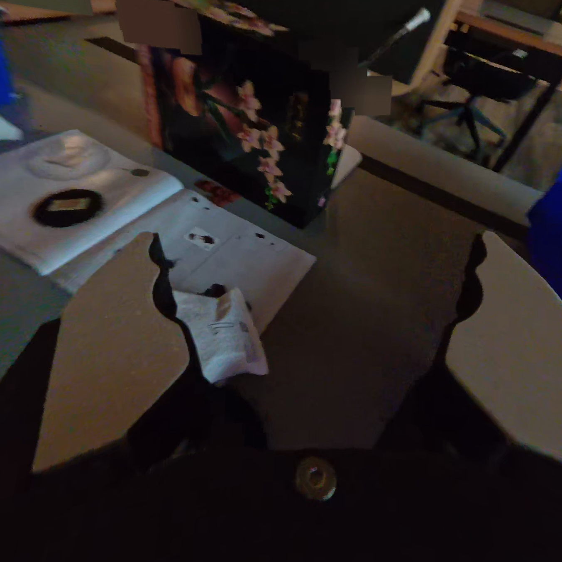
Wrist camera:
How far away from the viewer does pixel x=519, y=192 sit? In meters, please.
0.533
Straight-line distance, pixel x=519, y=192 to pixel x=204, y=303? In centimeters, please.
56.7
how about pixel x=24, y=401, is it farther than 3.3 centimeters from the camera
Yes.
